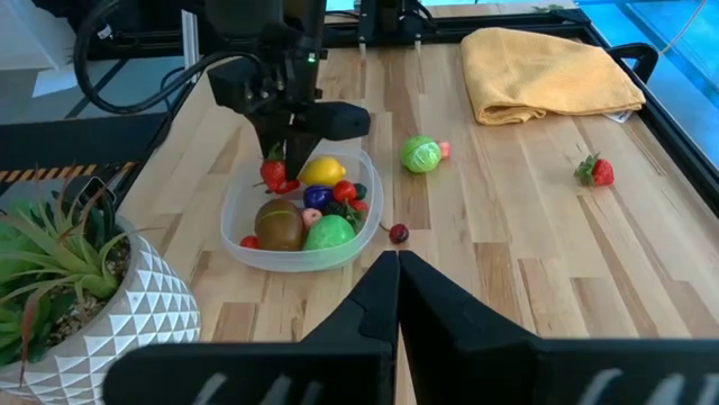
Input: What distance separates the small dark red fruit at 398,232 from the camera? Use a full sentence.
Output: The z-distance from the camera to the small dark red fruit at 398,232 is 40.1 cm.
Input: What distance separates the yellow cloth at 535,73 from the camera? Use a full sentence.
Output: The z-distance from the camera to the yellow cloth at 535,73 is 54.5 cm.
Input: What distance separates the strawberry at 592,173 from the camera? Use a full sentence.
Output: The z-distance from the camera to the strawberry at 592,173 is 43.3 cm.
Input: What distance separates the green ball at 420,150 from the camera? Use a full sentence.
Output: The z-distance from the camera to the green ball at 420,150 is 44.9 cm.
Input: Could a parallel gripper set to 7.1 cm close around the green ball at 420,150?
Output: Yes
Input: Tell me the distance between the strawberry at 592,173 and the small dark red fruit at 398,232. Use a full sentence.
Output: The segment joining the strawberry at 592,173 and the small dark red fruit at 398,232 has a length of 24.7 cm.
